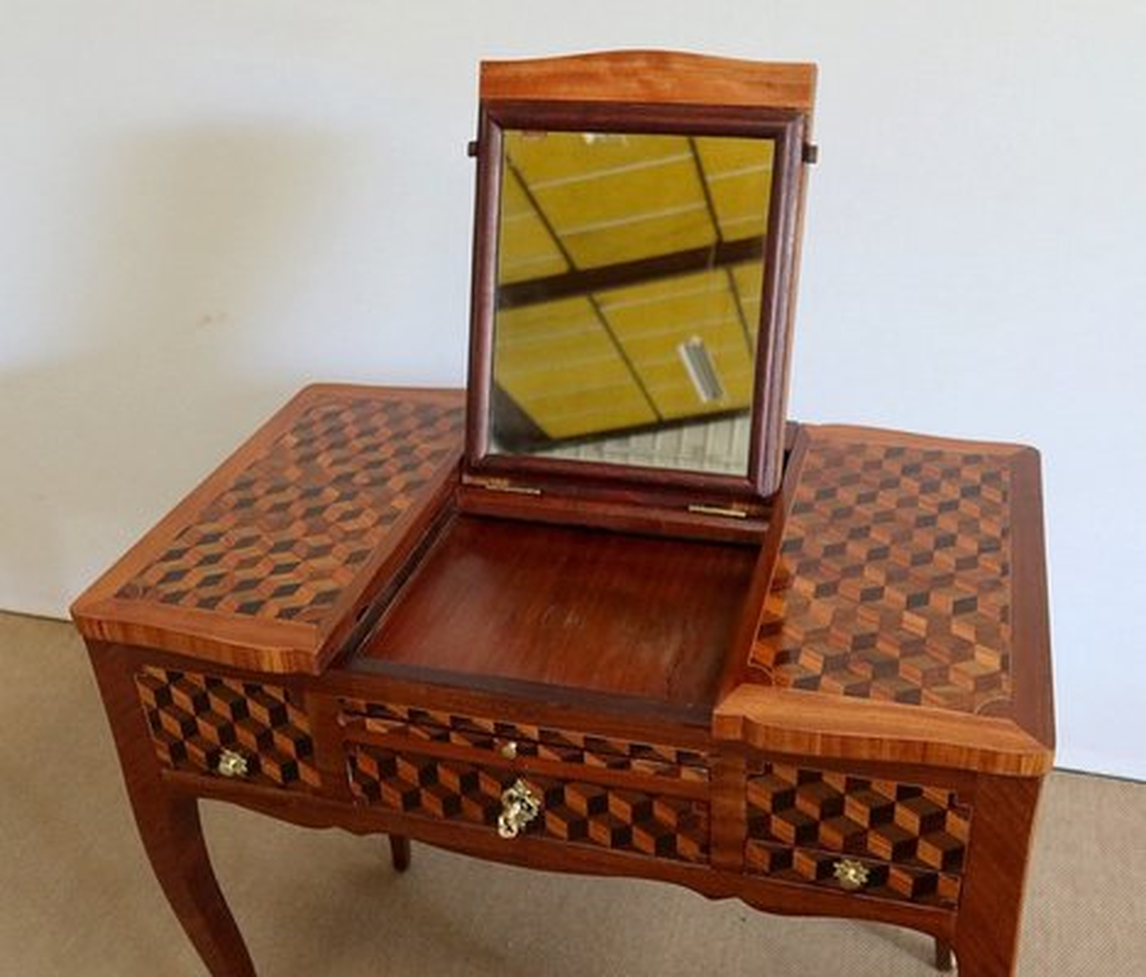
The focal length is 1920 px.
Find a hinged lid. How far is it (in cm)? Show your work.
Pixel: (634, 286)
Opposite edges: (614, 521), (658, 52)
Apparent span = √((658 − 614)² + (521 − 52)²) = 471 px
Actual span ≈ 42.6 cm
Depth = focal length × actual span ÷ apparent span = 1920 × 42.6 ÷ 471 = 173.7 cm
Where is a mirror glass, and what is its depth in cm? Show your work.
Pixel: (629, 296)
Opposite edges: (616, 462), (641, 135)
Apparent span = √((641 − 616)² + (462 − 135)²) = 328 px
Actual span ≈ 29.8 cm
Depth = focal length × actual span ÷ apparent span = 1920 × 29.8 ÷ 328 = 174.4 cm
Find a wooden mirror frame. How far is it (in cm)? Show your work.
Pixel: (641, 111)
Opposite edges: (607, 521), (665, 52)
Apparent span = √((665 − 607)² + (521 − 52)²) = 473 px
Actual span ≈ 42.0 cm
Depth = focal length × actual span ÷ apparent span = 1920 × 42.0 ÷ 473 = 170.5 cm
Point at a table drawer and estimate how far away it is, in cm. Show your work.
Pixel: (521, 738)
Opposite edges: (340, 714), (707, 768)
Apparent span = √((707 − 340)² + (768 − 714)²) = 371 px
Actual span ≈ 30.2 cm
Depth = focal length × actual span ÷ apparent span = 1920 × 30.2 ÷ 371 = 156.3 cm
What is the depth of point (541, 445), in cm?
179.0
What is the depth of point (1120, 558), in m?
2.142
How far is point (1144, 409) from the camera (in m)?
2.038
